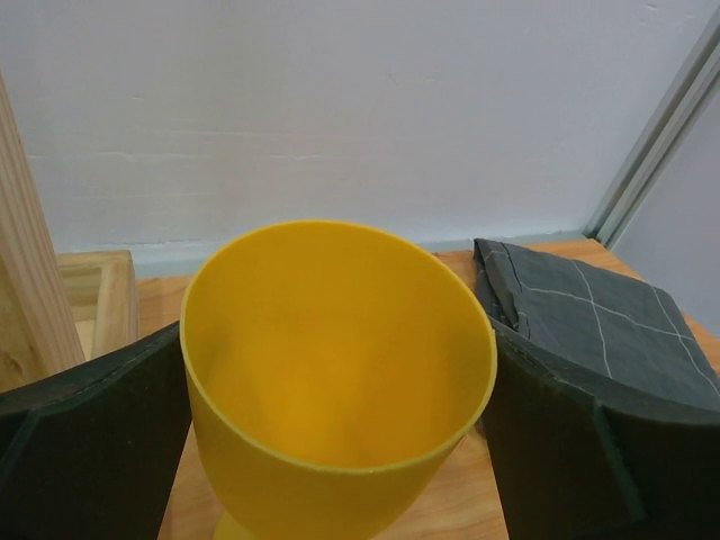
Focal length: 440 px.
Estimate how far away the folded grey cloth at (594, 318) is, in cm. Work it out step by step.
Real size ≈ 18.9 cm
Opposite edges: (489, 279), (707, 361)
Size in pixels = √((707 − 489)² + (361 − 279)²) = 233 px
Distance from the camera = focal length × real size ÷ size in pixels = 440 × 18.9 ÷ 233 = 35.7 cm
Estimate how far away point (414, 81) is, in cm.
35.7
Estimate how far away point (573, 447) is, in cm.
7.9
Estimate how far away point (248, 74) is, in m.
0.309
